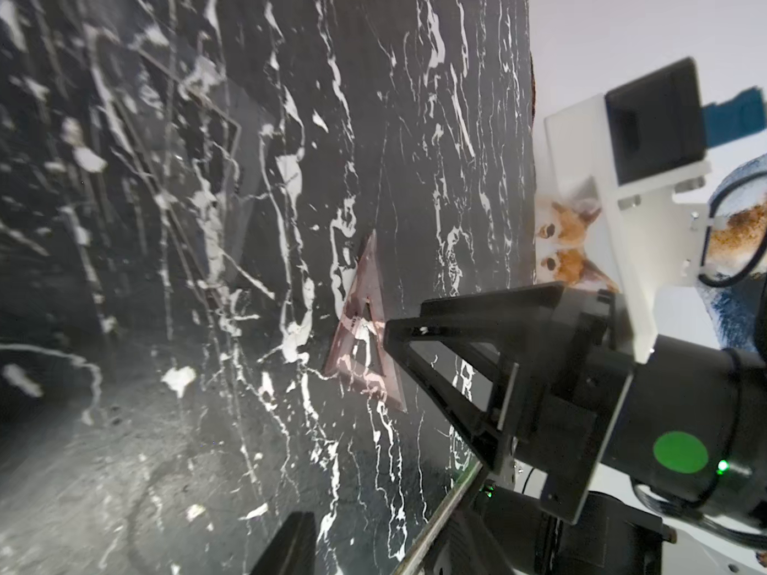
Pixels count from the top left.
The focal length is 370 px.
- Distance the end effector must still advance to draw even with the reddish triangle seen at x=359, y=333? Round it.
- 13 cm
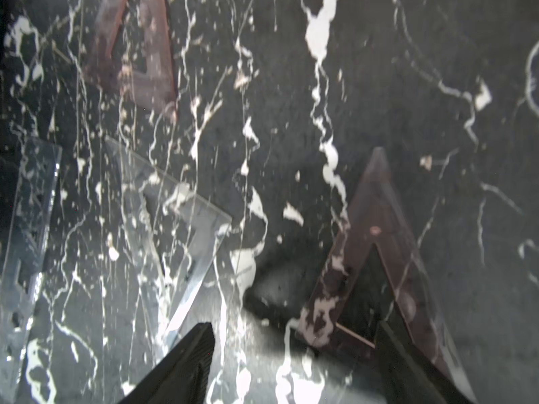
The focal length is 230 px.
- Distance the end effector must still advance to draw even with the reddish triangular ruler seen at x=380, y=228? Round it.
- 2 cm
